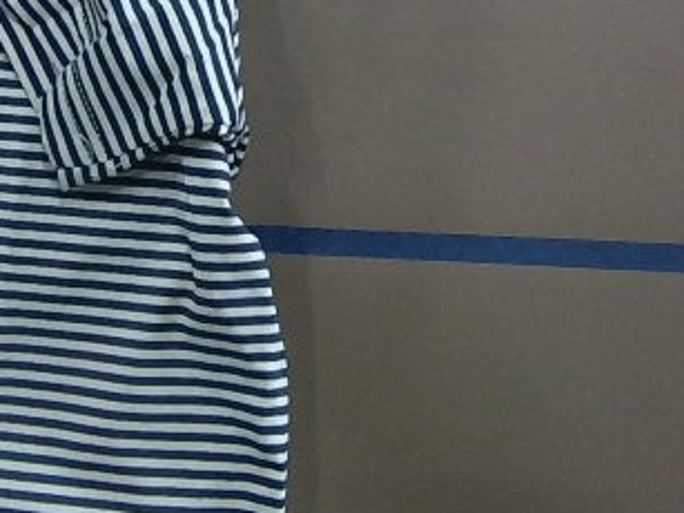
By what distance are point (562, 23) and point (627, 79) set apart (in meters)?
0.030

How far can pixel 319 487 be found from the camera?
14.67 inches

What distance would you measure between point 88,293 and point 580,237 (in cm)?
17.4

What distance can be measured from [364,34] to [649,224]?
0.120 metres

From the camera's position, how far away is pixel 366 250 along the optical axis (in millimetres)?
366

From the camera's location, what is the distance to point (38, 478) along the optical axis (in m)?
0.370

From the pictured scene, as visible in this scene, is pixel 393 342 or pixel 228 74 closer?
pixel 228 74

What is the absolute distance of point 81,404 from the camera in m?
0.368

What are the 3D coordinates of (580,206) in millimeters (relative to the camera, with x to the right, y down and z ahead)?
(83, -18, 360)

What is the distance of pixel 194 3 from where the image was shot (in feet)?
1.129

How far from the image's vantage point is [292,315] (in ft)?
1.212

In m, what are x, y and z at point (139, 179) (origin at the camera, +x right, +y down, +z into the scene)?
(-0.072, -0.027, 0.364)

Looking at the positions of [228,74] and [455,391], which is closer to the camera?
[228,74]

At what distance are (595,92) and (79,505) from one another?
0.231 metres

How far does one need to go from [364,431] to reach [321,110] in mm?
114

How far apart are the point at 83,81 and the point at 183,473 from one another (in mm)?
139

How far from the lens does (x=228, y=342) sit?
1.175 ft

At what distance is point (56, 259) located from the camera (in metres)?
0.366

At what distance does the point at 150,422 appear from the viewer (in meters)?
0.365

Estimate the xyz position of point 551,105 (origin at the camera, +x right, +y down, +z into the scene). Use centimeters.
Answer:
(7.4, -5.3, 35.9)
